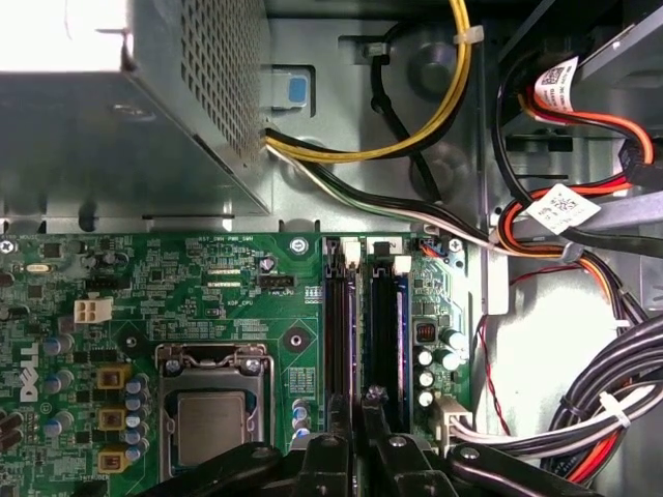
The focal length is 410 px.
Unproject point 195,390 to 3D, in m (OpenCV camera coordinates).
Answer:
(-0.060, 0.061, 0.183)

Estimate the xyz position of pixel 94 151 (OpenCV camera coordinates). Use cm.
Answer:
(-4.8, -2.1, 8.3)

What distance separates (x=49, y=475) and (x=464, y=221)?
0.228 m

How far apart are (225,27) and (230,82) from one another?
0.042ft

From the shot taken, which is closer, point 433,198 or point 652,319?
point 652,319

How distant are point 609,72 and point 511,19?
0.090 metres

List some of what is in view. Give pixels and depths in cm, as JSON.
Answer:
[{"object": "green motherboard", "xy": [207, 300], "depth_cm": 18.9}]

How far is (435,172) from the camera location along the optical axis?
204 millimetres

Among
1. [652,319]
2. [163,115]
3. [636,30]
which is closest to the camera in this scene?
[163,115]

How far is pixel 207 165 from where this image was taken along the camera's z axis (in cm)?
9.6

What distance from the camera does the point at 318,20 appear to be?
0.673 feet

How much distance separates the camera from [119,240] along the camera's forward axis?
0.188 metres

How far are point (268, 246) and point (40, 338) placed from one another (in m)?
0.113

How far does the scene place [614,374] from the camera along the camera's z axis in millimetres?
143

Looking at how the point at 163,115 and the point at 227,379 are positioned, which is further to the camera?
the point at 227,379

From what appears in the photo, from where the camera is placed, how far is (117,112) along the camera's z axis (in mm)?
62

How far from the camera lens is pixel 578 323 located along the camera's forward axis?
21.1 cm

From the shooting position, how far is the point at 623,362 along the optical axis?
14.2 centimetres
